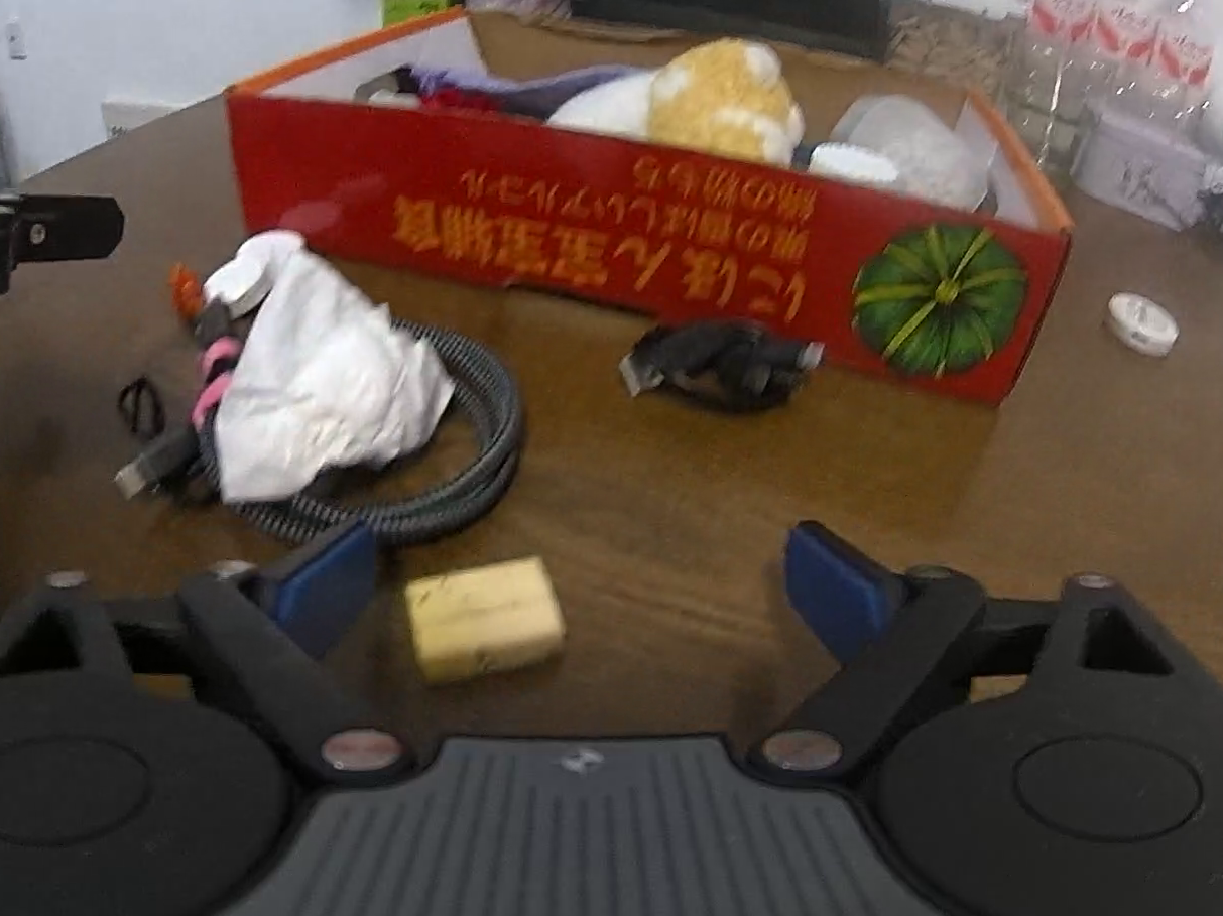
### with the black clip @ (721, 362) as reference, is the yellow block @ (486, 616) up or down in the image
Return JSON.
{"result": "down"}

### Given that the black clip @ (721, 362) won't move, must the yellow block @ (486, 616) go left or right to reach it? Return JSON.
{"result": "right"}

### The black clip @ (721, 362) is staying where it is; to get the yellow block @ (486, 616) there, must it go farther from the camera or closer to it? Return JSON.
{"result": "farther"}

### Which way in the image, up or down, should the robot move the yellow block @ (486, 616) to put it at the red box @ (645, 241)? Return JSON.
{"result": "up"}

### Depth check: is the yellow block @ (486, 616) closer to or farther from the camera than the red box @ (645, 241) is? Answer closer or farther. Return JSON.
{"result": "closer"}

